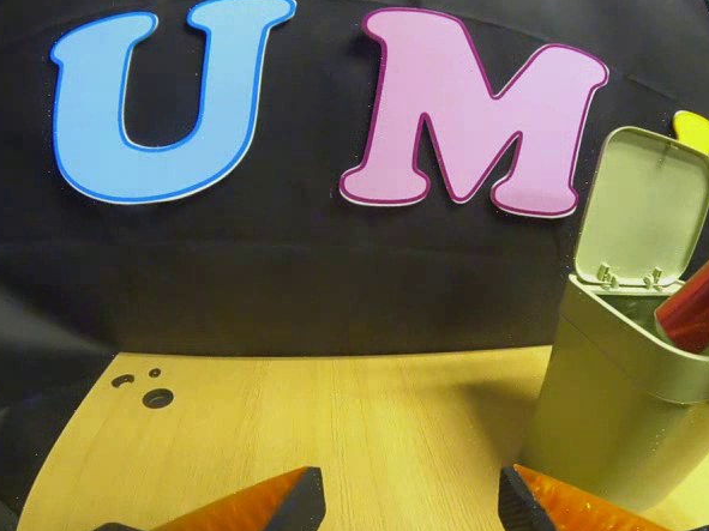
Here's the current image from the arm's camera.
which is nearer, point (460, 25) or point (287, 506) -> Looks like point (287, 506).
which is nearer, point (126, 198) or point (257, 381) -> Looks like point (126, 198).
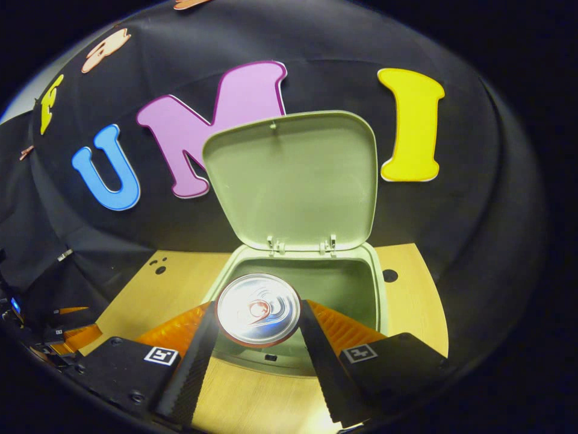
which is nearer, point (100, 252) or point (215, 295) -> Looks like point (215, 295).
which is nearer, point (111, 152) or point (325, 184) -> Looks like point (325, 184).
